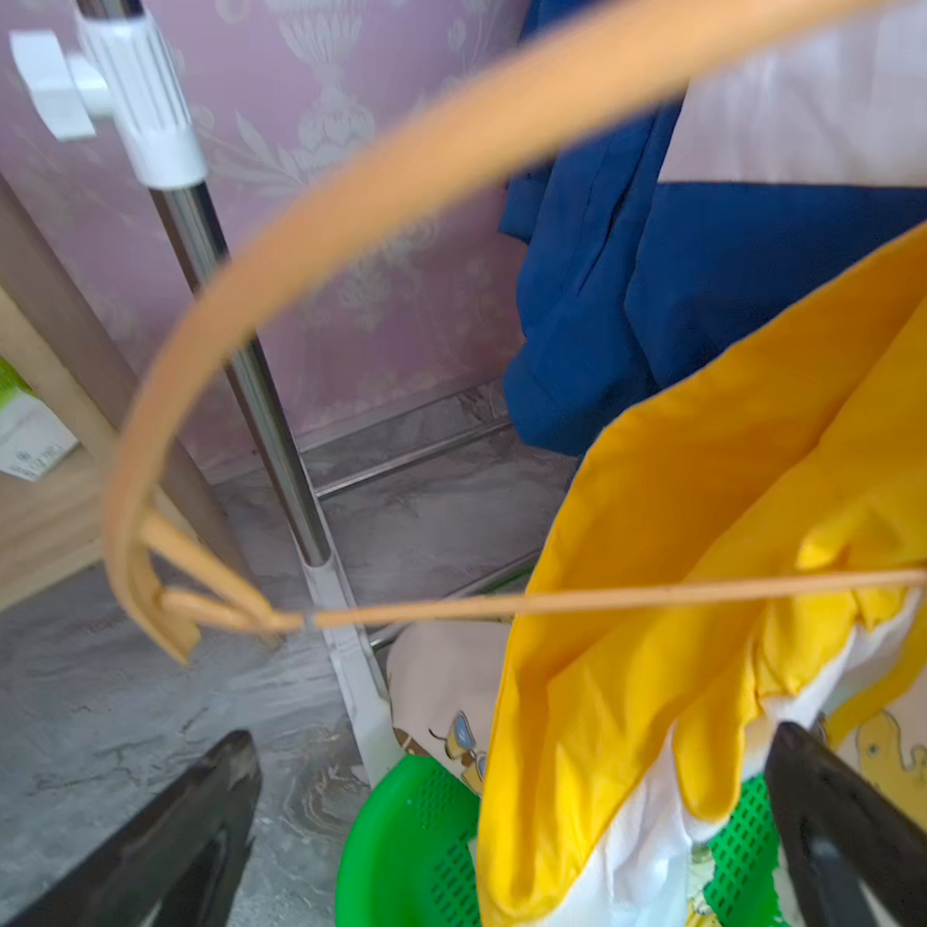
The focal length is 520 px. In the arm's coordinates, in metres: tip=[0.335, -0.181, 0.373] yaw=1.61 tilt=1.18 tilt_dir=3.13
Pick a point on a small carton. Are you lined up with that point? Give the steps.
Small carton: pixel (3, 429)
Going straight down, the gripper lands at: (456, 881)
Offset right in the picture ≈ -0.251 m
Offset up in the picture ≈ 0.160 m
Picture right, in the arm's axes = (cos(yaw), sin(yaw)) = (cos(1.61), sin(1.61)) = (-0.039, 0.999)
Picture up, in the arm's axes = (-sin(yaw), cos(yaw)) = (-0.999, -0.039)
Move = offset right × picture right + offset up × picture up = -0.251 × (-0.039, 0.999) + 0.160 × (-0.999, -0.039) = (-0.150, -0.257) m
Goal = tip + move = (0.335, -0.181) + (-0.150, -0.257) = (0.185, -0.438) m
Length of the move = √((-0.150)² + (-0.257)²) = 0.298 m
Lined up (within 0.02 m)? 0.298 ≥ 0.02, so no
